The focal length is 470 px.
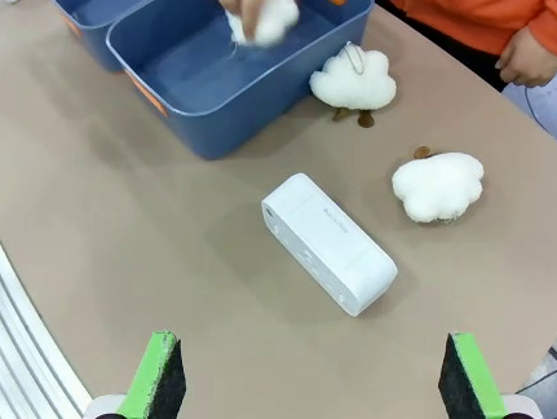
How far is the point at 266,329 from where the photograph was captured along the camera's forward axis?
443 mm

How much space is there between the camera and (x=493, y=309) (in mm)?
437

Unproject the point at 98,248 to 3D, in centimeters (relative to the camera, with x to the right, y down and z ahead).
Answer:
(-19.6, 4.2, 48.7)

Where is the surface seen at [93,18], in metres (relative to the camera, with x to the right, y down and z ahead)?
(-0.285, -0.293, 0.645)

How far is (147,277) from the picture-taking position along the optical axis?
47.1 centimetres

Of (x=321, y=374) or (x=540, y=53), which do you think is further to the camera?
(x=540, y=53)

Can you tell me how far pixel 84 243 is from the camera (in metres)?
0.49

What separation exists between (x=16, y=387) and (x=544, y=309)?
681mm

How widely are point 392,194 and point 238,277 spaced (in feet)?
0.61

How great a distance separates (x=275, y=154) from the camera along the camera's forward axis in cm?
52.8

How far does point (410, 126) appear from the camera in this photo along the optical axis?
1.765 ft

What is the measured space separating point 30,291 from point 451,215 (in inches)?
18.16

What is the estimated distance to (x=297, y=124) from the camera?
0.55 m

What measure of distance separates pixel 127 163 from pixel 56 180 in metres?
0.10

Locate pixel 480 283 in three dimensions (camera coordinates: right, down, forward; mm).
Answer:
(208, 76, 451)

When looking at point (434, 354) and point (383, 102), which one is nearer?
point (434, 354)

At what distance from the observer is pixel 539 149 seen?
1.706 ft

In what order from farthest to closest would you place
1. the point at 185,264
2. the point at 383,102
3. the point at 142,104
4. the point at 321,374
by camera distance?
the point at 142,104
the point at 383,102
the point at 185,264
the point at 321,374

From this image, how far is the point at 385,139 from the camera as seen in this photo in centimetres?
53.1

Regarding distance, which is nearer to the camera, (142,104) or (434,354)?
(434,354)

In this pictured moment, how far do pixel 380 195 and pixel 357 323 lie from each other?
14.3 cm

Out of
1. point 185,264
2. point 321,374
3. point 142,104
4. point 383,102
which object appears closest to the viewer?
point 321,374

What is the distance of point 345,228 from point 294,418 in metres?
0.18
